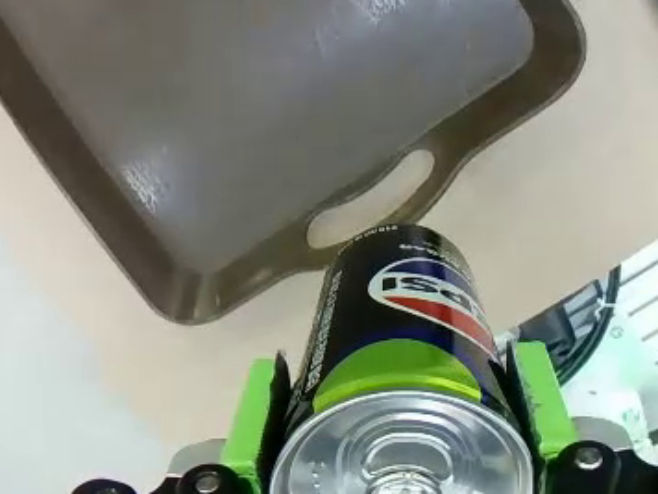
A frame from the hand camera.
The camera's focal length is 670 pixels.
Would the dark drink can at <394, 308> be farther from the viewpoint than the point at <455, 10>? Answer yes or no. no
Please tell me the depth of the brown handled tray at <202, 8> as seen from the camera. 34 centimetres.
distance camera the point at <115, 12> The depth is 35 centimetres.
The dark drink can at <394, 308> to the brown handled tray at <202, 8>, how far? Estimated: 26 centimetres.
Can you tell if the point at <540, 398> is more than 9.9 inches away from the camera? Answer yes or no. no
